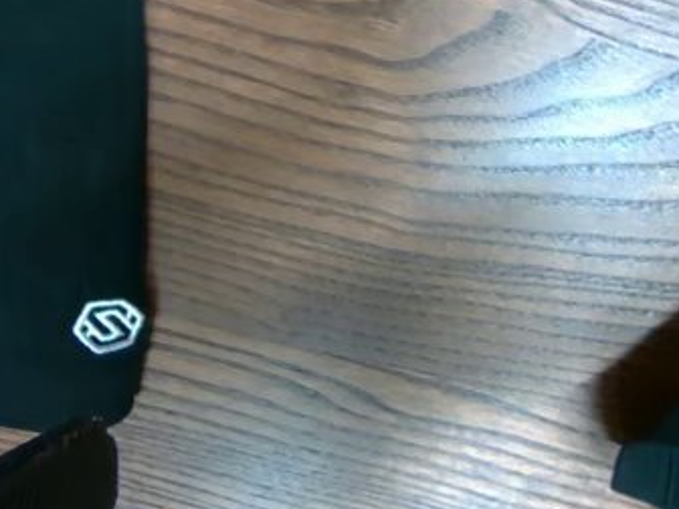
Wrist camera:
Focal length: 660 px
Query: If the gripper swept sideways toward the white logo, which of its sides, right or left, would the gripper reach last, as seen from the camera? Format: JSON
Result: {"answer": "left"}
Query: For a grab at the centre of this view, which way would the grab be too far relative to the white logo, left or right? Format: JSON
Result: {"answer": "right"}
